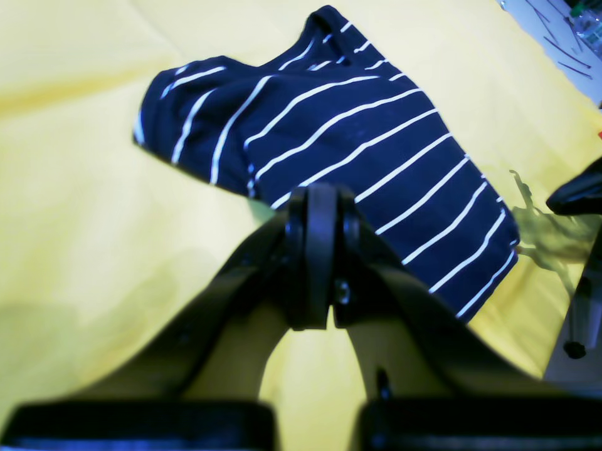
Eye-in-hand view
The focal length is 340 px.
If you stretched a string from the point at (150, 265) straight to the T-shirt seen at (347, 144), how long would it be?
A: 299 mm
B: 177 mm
B
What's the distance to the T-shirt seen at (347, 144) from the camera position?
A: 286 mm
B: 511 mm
A
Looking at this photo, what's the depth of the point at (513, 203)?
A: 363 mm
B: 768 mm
A
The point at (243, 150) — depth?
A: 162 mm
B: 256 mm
B
